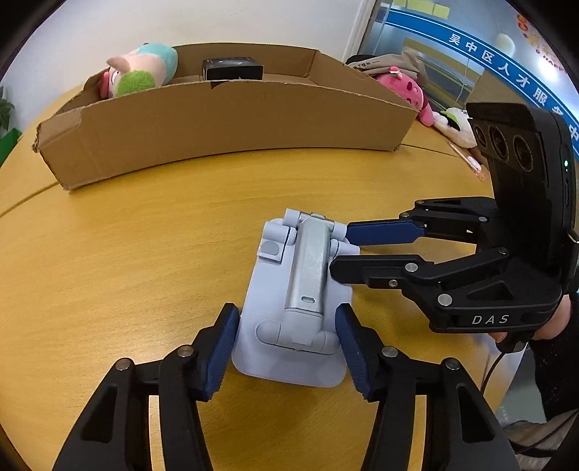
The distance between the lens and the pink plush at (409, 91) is 0.400m.
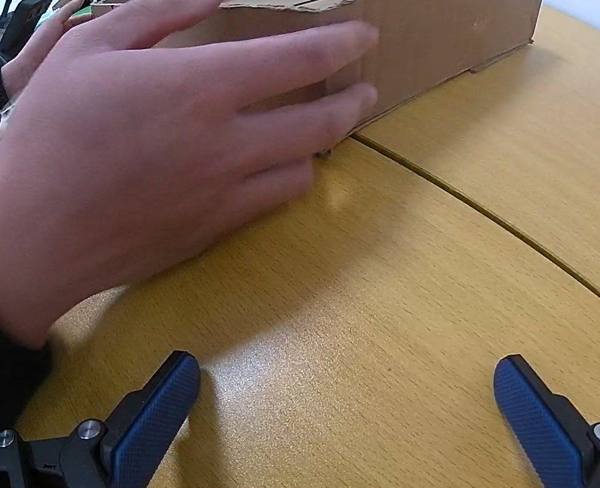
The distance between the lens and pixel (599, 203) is 0.144m.
